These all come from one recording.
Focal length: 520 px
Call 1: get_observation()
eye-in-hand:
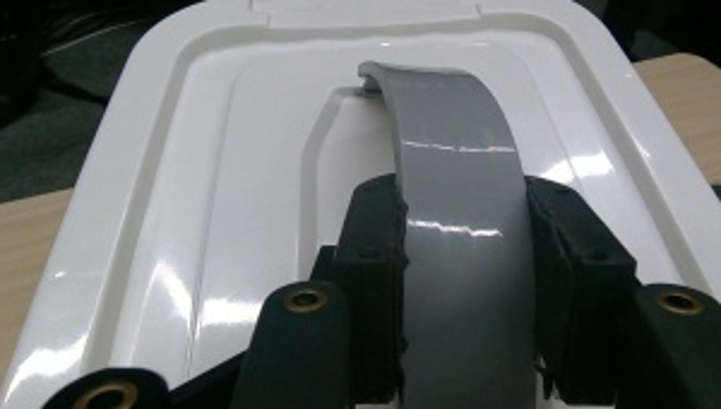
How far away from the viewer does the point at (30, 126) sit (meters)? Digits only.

1.50

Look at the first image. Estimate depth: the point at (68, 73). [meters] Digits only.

1.69

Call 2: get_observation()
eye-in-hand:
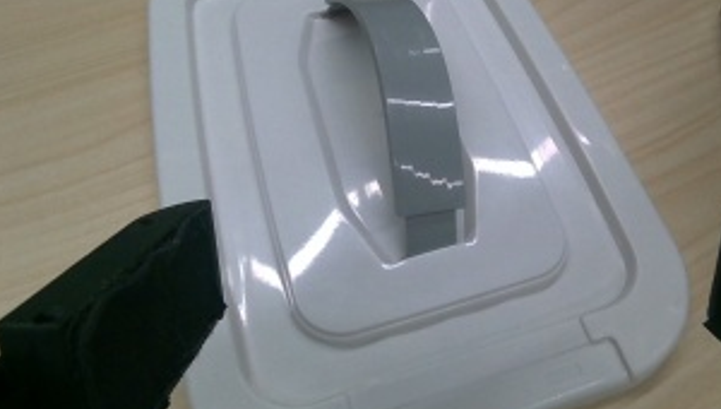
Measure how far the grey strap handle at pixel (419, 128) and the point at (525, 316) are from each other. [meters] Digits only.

0.07

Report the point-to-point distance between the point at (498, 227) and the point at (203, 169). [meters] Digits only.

0.11

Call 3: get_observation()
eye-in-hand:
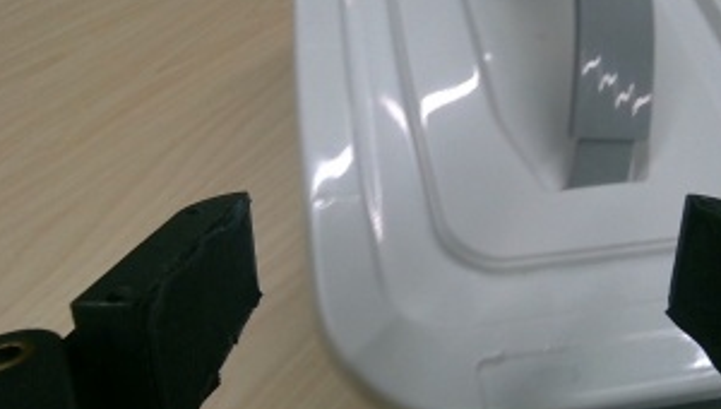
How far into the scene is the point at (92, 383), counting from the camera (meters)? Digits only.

0.07

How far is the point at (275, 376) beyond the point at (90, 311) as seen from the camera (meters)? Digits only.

0.19

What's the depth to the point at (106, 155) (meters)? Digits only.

0.32

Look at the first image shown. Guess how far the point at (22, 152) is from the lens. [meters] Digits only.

1.43

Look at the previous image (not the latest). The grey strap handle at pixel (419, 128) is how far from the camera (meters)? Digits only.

0.17

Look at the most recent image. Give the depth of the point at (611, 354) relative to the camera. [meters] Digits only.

0.13

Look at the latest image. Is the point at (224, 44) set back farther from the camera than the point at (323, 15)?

yes

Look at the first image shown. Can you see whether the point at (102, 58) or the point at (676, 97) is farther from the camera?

point at (102, 58)

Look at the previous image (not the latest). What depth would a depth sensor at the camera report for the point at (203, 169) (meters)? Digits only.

0.20

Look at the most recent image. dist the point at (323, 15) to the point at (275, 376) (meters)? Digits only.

0.16

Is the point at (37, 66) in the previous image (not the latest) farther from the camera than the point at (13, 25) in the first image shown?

no

